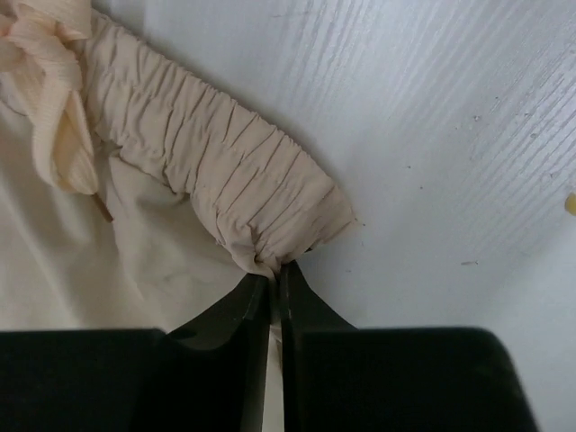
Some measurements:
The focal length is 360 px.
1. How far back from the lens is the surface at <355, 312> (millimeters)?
160 millimeters
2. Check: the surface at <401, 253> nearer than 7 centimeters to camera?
no
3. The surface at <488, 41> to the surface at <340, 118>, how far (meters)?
0.048 meters
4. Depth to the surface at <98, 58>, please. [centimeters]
12.5 centimeters
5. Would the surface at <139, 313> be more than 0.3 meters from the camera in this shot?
no
